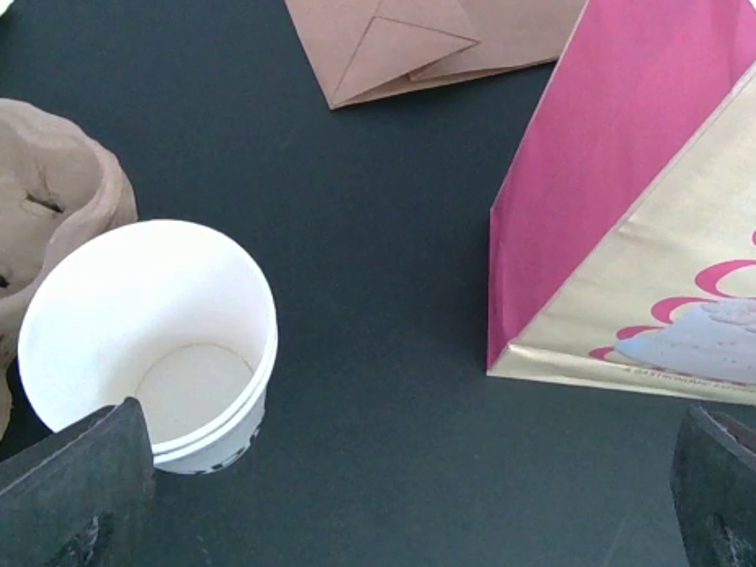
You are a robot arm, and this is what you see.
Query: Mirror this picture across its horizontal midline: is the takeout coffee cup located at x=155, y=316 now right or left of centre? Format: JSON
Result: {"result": "left"}
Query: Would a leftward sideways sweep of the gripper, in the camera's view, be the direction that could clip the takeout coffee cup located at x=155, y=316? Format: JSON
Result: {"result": "yes"}
